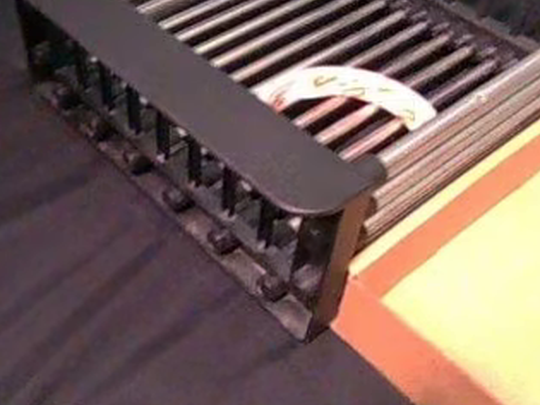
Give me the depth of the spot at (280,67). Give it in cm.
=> 38.8 cm
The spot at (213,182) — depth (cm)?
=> 31.4 cm
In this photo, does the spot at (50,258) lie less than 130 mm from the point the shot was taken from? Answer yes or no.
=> no
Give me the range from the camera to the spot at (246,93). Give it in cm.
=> 24.3 cm
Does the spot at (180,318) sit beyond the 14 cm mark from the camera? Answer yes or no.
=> yes
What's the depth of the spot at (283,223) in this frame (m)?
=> 0.296 m
